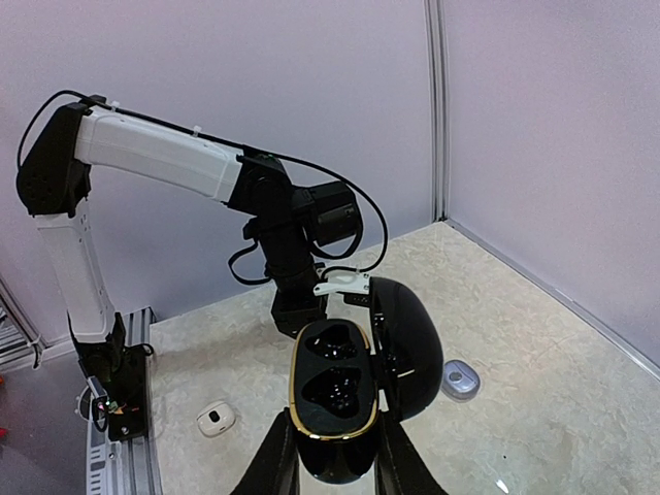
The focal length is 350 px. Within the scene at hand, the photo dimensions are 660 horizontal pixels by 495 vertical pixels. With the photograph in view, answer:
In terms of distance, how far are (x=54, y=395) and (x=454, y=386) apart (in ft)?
2.281

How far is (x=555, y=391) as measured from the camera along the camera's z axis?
40.2cm

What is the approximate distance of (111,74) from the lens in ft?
1.497

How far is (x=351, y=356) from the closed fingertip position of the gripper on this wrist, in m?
0.022

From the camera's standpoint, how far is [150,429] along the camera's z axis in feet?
1.419

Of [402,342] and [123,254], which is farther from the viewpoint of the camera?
[123,254]

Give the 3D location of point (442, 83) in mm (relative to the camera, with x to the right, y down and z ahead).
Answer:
(246, -359, 692)

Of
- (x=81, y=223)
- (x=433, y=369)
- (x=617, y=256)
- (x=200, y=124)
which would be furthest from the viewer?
(x=200, y=124)

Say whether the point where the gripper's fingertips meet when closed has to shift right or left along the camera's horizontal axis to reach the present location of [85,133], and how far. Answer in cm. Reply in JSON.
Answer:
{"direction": "left", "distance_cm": 24.0}

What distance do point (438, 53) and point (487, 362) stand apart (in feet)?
2.027

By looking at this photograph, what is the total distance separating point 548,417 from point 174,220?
27.57 inches

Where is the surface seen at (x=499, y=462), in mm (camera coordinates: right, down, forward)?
(205, 264, 339)

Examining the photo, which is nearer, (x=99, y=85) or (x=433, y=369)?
(x=433, y=369)

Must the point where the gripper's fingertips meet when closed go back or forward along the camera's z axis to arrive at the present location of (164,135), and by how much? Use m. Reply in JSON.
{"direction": "forward", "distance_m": 0.214}

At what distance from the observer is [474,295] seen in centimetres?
60.0

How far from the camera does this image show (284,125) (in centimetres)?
62.8

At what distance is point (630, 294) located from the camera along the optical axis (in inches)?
16.73

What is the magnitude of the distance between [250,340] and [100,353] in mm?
254

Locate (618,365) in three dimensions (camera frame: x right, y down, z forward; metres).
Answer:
(0.449, 0.187, 0.401)

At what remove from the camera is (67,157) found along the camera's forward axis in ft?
0.892

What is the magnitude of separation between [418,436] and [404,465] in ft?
1.298

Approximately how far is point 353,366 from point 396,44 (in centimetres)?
71.4

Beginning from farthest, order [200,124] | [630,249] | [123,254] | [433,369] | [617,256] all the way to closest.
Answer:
1. [123,254]
2. [200,124]
3. [617,256]
4. [630,249]
5. [433,369]

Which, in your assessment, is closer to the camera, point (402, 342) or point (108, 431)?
point (402, 342)

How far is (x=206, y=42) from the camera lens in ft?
1.642

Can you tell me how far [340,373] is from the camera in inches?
3.54

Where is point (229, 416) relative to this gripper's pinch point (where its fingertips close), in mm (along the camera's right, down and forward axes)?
(-142, 182, 341)
